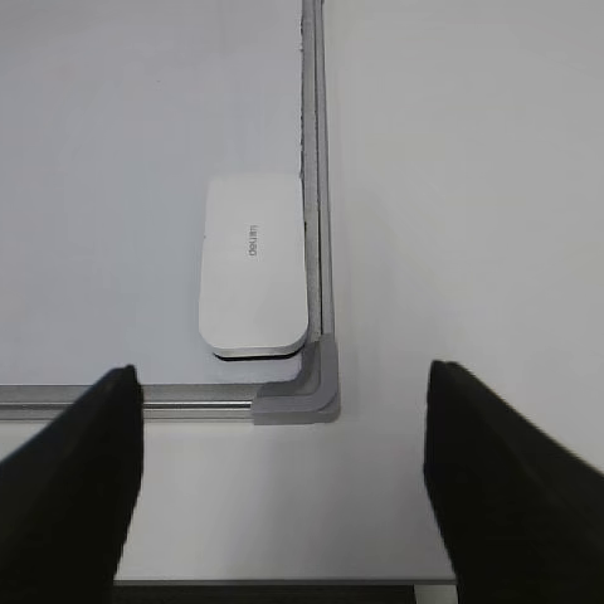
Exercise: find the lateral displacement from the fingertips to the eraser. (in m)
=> 0.012 m to the left
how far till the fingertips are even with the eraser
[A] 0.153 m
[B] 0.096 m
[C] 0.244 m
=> C
